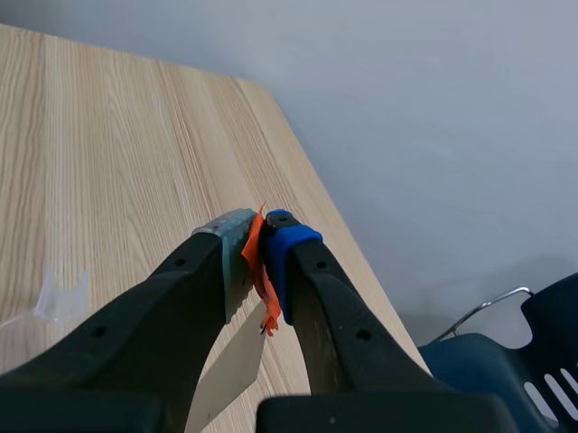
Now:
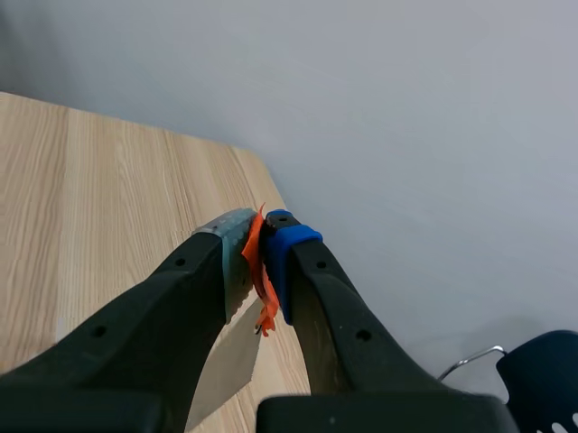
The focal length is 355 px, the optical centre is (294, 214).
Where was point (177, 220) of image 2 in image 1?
[179, 161]
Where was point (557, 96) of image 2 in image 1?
out of view
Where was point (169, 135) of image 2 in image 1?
[164, 66]
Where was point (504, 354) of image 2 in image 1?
[530, 294]
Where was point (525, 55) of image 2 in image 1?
out of view
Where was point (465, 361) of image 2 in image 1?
[489, 303]
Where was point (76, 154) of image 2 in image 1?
[57, 87]
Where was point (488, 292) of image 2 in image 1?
[516, 232]
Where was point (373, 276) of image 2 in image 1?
[393, 219]
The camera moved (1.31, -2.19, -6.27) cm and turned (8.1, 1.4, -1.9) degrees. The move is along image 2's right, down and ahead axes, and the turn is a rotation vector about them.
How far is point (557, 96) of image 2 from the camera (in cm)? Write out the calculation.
Match in image 1: out of view, so can't triangulate
Estimated depth ≈ 67.2 cm
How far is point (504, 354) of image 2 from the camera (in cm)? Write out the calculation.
Match in image 1: (530, 294)
Lens distortion: small
With the camera's turn undone = (530, 294) rotated by (-8.1, -1.4, 1.9) degrees = (524, 355)
Disparity in x = 524 - 504 = 20 px
Pixels from centre = 524 - 294 = 230 px
Depth = (focal length * move right - pixels from centre * move ahead) / disparity = (355 * 1.31 - 230 * (-6.27)) / 20 = (465.05 - (-1442.1)) / 20 = 1907.15 / 20 = 95.4 cm
